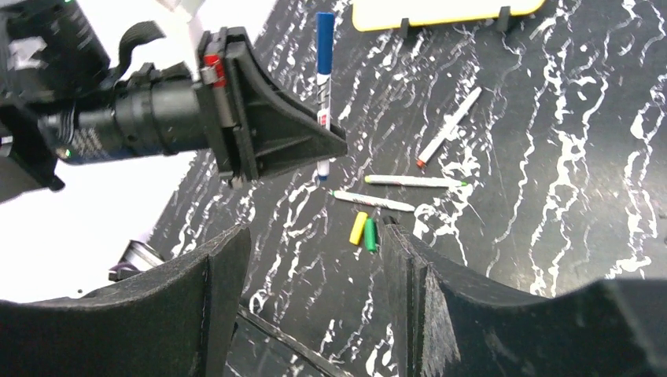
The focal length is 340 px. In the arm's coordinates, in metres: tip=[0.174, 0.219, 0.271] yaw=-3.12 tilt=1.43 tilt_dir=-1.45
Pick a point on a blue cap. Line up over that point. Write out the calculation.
Blue cap: at (325, 17)
Going straight down, the gripper lands at: (463, 316)
Error right in the image ≈ 0.005 m (measured parallel to the ground, though from here the point appears left of the landing spot)
Error up in the image ≈ 0.149 m
Image right, in the arm's axes = (cos(yaw), sin(yaw)) = (cos(-3.12), sin(-3.12)) = (-1.000, -0.022)
Image up, in the arm's axes = (-sin(yaw), cos(yaw)) = (0.022, -1.000)
Move = error right · image right + error up · image up = 0.005 · (-1.000, -0.022) + 0.149 · (0.022, -1.000) = (-0.002, -0.149) m
New position = tip + move = (0.174, 0.219) + (-0.002, -0.149) = (0.172, 0.070) m
Distance to move = √((-0.002)² + (-0.149)²) = 0.149 m
Already lined up (within 0.02 m)? 0.149 ≥ 0.02, so no
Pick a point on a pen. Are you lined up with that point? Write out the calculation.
Pen: at (427, 153)
Going straight down, the gripper lands at: (463, 316)
Error right in the image ≈ -0.004 m
Error up in the image ≈ 0.198 m
Image right, in the arm's axes = (cos(yaw), sin(yaw)) = (cos(-3.12), sin(-3.12)) = (-1.000, -0.022)
Image up, in the arm's axes = (-sin(yaw), cos(yaw)) = (0.022, -1.000)
Move = error right · image right + error up · image up = -0.004 · (-1.000, -0.022) + 0.198 · (0.022, -1.000) = (0.008, -0.198) m
New position = tip + move = (0.174, 0.219) + (0.008, -0.198) = (0.182, 0.021) m
Distance to move = √(0.008² + (-0.198)²) = 0.198 m
Lined up (within 0.02 m)? 0.198 ≥ 0.02, so no
